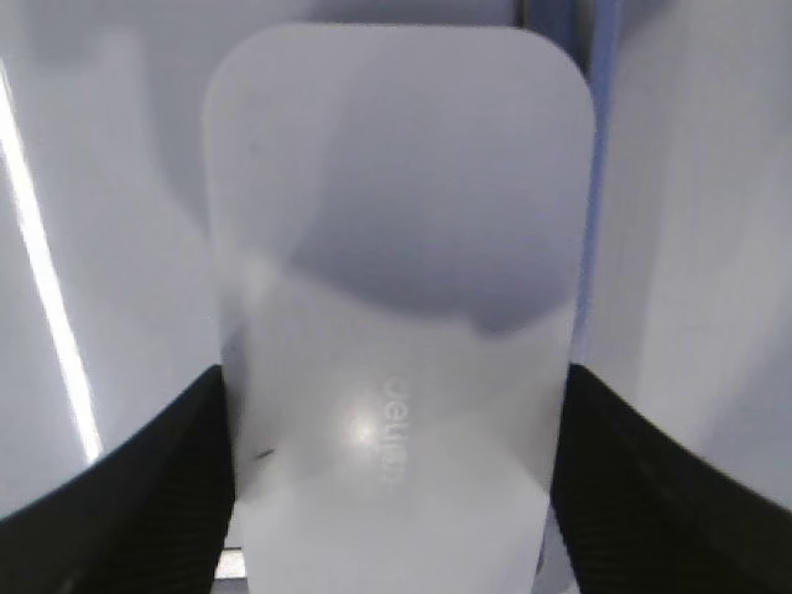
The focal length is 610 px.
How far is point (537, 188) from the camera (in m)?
0.099
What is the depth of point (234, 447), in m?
0.109
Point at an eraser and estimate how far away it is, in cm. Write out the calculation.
Pixel: (396, 248)
Edges: (220, 308), (573, 308)
Apparent size = 573 - 220 = 353 px
Real size: about 6.0 cm
Distance = focal length * real size / apparent size = 610 * 6.0 / 353 = 10.4 cm
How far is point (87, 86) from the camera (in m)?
0.151
